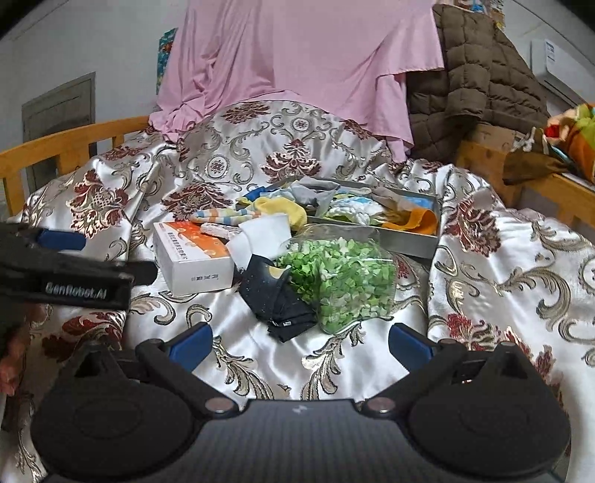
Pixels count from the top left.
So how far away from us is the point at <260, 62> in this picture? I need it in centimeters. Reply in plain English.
The camera sees the point at <260, 62> at a depth of 96.5 cm.
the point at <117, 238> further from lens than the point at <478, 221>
no
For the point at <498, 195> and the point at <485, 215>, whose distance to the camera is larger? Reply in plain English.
From the camera's viewpoint, the farther of the point at <498, 195> and the point at <485, 215> is the point at <498, 195>.
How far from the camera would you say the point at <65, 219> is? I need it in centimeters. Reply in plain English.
Along the camera's viewing axis, the point at <65, 219> is 29.2 cm out.
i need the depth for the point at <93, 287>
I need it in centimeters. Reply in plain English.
The z-distance from the camera to the point at <93, 287> is 11.2 cm.
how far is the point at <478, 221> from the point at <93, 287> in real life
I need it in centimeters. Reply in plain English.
Straight-line distance, the point at <93, 287> to the point at <478, 221>: 51.8 cm.
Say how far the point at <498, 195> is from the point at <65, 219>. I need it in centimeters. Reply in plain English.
Between the point at <498, 195> and the point at <65, 219>, the distance is 84.1 cm.
